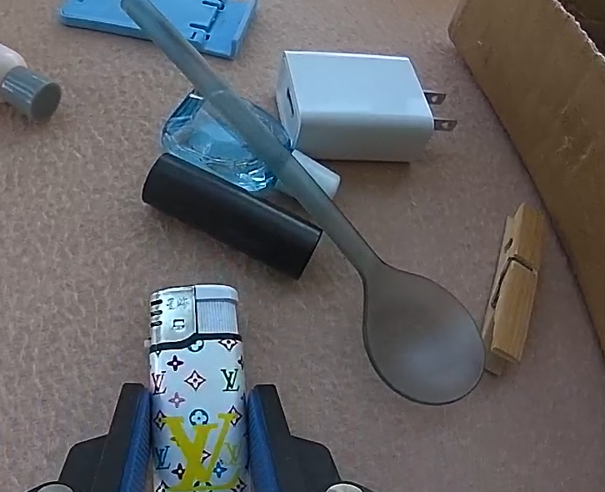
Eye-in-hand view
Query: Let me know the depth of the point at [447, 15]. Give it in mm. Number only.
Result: 229
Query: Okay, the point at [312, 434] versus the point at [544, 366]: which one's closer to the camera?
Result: point at [312, 434]
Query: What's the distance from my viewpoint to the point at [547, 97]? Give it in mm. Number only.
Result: 162
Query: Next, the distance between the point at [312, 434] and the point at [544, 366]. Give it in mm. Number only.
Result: 83
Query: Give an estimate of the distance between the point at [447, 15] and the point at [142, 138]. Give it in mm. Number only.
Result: 164
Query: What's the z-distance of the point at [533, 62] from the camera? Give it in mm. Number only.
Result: 163
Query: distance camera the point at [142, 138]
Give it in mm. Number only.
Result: 158
